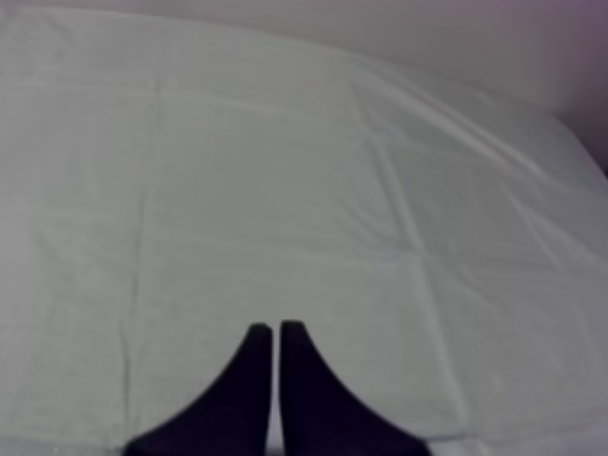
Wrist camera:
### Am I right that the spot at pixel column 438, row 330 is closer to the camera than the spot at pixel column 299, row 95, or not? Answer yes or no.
Yes

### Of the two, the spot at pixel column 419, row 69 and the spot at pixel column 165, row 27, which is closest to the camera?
The spot at pixel column 165, row 27

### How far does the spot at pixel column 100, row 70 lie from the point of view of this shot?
Roughly 17.6 inches

